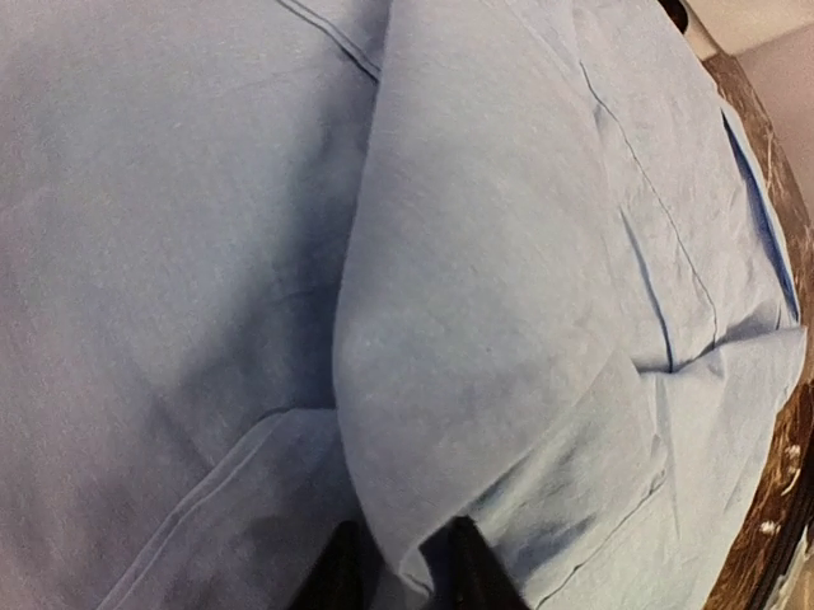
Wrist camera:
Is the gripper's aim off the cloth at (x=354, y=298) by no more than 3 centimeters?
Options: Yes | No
No
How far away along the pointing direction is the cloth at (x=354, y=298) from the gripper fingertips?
16 millimeters
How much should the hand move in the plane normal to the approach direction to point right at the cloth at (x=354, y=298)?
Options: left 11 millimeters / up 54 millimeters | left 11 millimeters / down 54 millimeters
left 11 millimeters / up 54 millimeters
